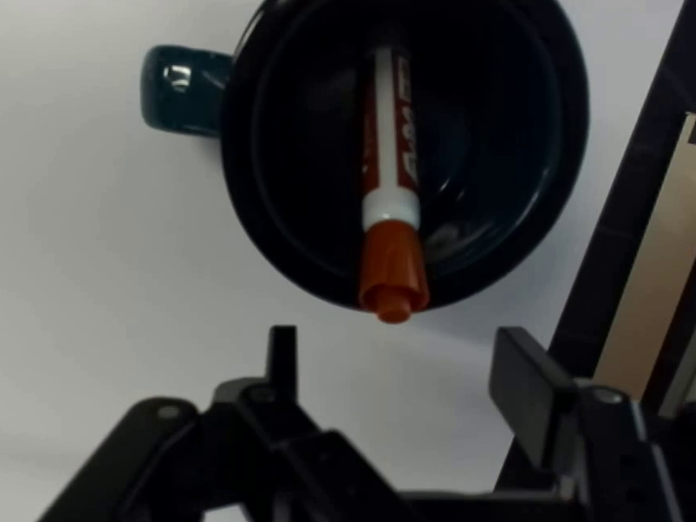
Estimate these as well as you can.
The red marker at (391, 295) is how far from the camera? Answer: About 0.159 meters.
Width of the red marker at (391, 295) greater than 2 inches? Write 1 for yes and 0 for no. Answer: 0
